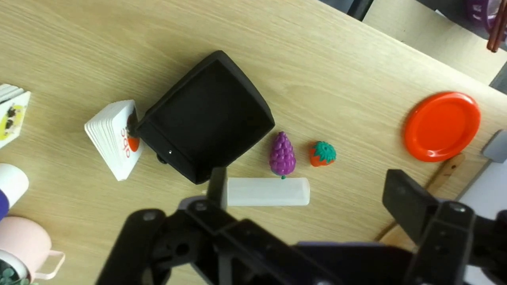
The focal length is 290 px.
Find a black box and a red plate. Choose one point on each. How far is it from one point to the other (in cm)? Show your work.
Black box: pixel (206, 122), depth ≈ 48.9 cm
Red plate: pixel (444, 118), depth ≈ 52.1 cm
Offset in the image plane ≈ 42.0 cm
Depth offset = 52.1 - 48.9 = 3.2 cm
Distance = √(offset in the image plane² + depth offset²) = √(42.0² + 3.2²) = 42.1 cm
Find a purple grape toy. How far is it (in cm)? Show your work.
Pixel: (282, 158)
Edge pixels: (276, 136), (285, 175)
Size in pixels = √((285 - 276)² + (175 - 136)²) = 40 px
Real size ≈ 6.8 cm
Depth = focal length × real size / size in pixels = 290 × 6.8 / 40 = 49.3 cm
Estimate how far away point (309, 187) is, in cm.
56.5
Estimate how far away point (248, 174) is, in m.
0.545
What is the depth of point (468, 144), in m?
0.551
